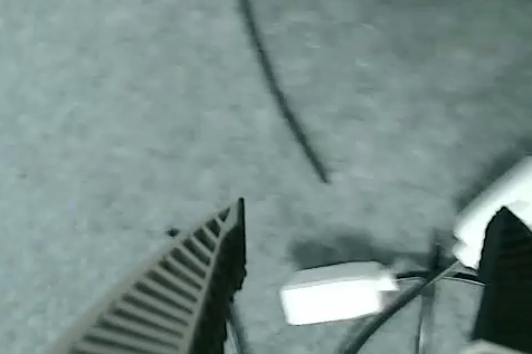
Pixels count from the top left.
the white connector at (340, 292) measured width: 3.0 cm
the white connector at (340, 292) len: 6.1 cm
the white connector at (340, 292) distance from lens: 25.7 cm
